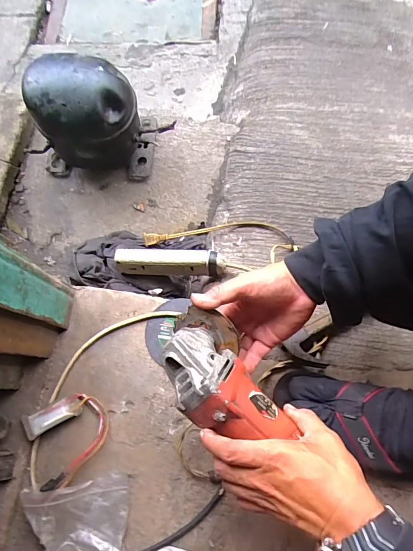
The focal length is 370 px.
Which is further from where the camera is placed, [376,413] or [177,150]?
[177,150]

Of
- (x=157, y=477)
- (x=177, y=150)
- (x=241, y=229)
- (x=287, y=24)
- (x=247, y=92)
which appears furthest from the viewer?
(x=287, y=24)

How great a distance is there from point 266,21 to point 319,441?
41.93 inches

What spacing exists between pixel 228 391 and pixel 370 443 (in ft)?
0.71

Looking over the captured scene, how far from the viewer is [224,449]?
1.109 ft

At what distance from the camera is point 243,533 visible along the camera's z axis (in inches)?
18.33

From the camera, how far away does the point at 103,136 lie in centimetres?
60.9

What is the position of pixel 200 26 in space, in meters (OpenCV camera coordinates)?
(-0.021, -0.734, 1.110)

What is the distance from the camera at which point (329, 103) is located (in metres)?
0.81

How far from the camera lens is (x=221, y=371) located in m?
0.37

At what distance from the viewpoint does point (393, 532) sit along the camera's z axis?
284 millimetres

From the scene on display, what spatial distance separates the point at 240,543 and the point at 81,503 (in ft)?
0.70

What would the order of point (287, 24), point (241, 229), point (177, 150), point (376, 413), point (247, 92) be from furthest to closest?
point (287, 24), point (247, 92), point (177, 150), point (241, 229), point (376, 413)

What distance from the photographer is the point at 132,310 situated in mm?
549

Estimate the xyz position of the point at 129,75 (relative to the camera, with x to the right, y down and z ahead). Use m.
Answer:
(-0.206, -0.531, 0.984)

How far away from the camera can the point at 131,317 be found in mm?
543

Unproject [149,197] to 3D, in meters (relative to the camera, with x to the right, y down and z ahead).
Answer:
(-0.111, -0.150, 0.706)

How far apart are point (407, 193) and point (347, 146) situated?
0.42m

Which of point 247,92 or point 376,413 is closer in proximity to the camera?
point 376,413

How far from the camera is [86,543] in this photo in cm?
44.6

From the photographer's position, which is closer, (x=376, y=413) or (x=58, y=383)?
(x=376, y=413)

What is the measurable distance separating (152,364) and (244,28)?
971mm

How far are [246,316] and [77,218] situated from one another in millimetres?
417
